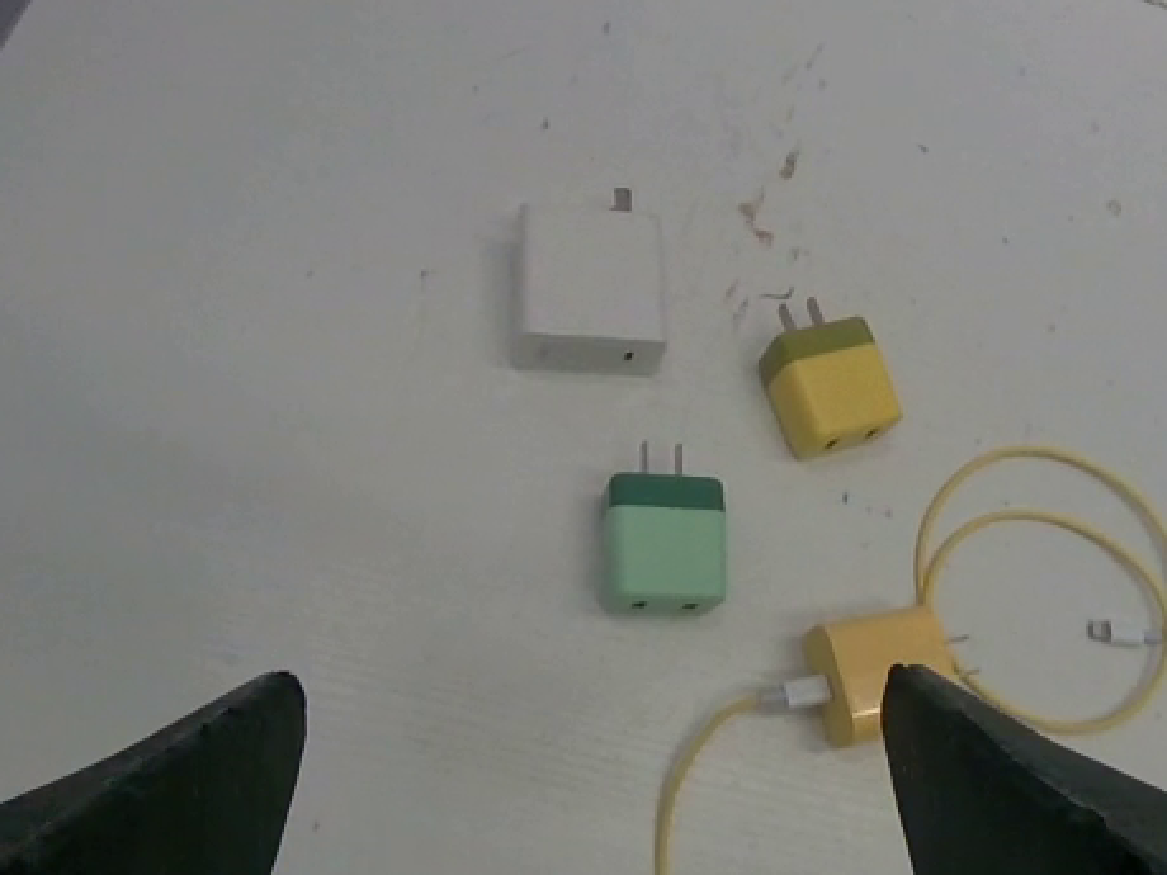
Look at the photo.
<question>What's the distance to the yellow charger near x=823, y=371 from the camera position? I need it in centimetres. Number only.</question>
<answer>37.0</answer>
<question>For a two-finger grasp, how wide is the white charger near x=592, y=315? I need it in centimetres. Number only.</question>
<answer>5.2</answer>
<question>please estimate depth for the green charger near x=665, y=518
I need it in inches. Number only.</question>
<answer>13.3</answer>
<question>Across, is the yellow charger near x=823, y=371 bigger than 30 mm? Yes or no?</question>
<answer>yes</answer>
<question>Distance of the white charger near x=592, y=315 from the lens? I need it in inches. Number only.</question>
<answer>14.1</answer>
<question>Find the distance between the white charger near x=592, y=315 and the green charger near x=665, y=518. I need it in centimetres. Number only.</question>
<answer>8.0</answer>
